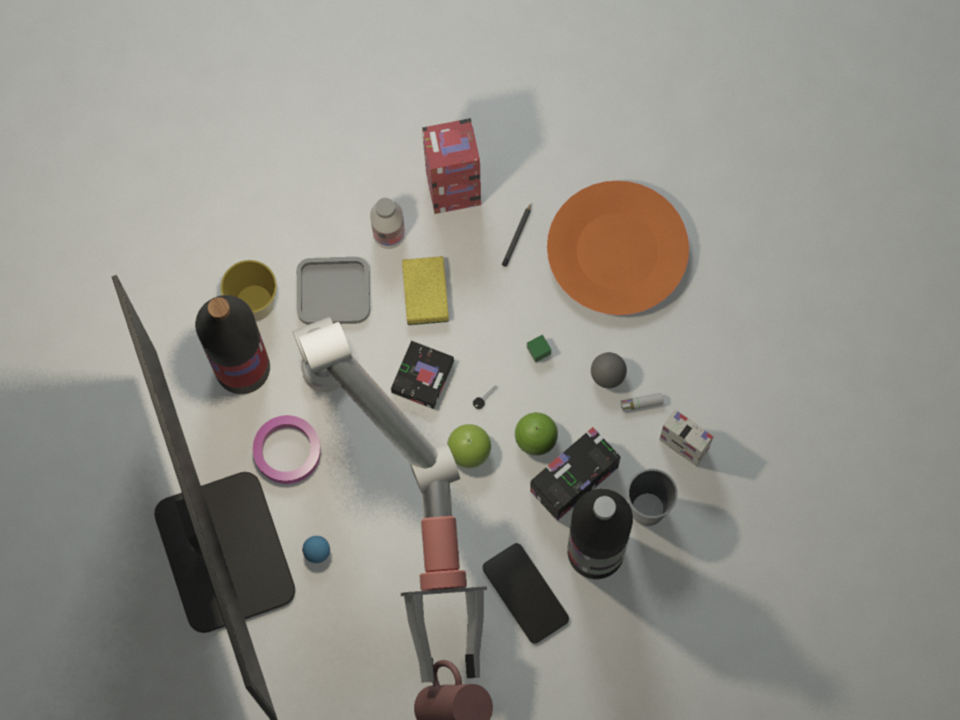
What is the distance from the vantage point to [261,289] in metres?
3.55

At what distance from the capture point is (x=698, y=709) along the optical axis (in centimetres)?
336.5

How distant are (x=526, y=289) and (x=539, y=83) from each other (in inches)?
13.90

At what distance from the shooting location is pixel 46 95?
3655 millimetres

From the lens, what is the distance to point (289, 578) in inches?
134.53

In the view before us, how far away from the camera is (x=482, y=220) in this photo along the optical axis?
358.7 centimetres

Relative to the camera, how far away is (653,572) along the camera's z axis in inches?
134.81

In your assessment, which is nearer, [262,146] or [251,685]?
[251,685]

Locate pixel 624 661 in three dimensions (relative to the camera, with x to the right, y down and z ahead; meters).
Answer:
(0.218, 0.455, 3.387)

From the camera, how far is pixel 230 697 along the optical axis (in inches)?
132.95

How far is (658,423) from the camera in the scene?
137.41 inches

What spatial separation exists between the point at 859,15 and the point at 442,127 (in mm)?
758

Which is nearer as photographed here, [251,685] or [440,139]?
[251,685]

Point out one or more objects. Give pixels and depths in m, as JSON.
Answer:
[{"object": "phone", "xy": [525, 593], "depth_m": 3.409}]

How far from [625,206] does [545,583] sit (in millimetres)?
623

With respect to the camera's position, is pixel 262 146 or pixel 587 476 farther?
pixel 262 146

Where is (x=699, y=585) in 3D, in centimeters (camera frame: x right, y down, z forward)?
(33.4, 34.3, 341.8)

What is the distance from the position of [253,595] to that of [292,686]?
0.493 ft
